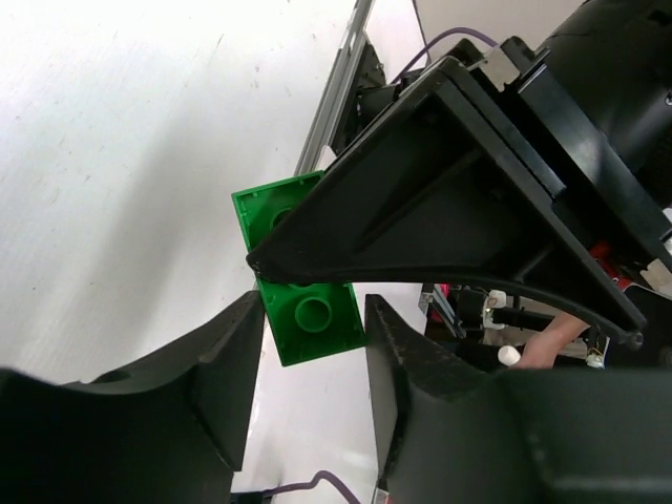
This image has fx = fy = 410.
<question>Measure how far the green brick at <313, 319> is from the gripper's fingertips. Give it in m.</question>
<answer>0.008 m.</answer>
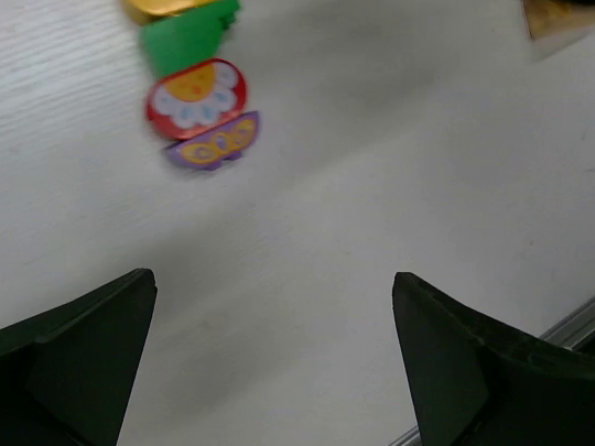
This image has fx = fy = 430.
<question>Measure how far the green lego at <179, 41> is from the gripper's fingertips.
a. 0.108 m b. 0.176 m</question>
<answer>b</answer>
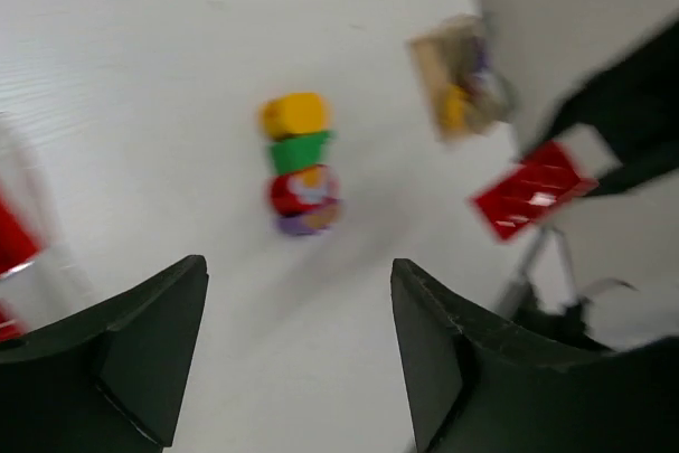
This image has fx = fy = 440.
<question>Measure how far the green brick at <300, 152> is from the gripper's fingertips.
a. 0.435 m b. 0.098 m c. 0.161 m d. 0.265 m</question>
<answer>d</answer>
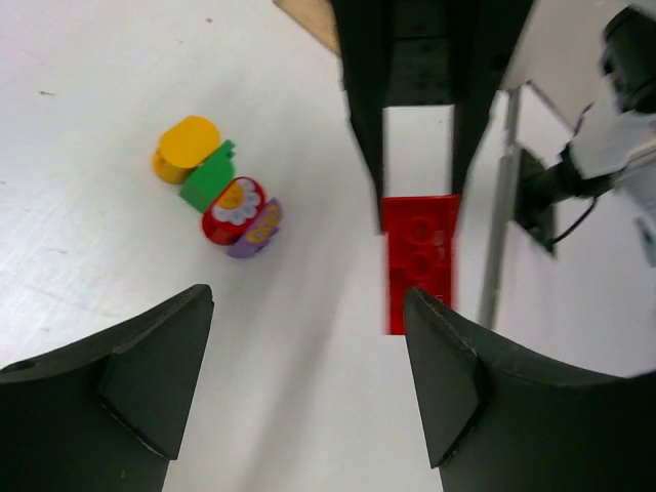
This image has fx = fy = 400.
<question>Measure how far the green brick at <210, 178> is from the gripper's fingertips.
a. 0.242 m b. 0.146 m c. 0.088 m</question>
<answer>a</answer>
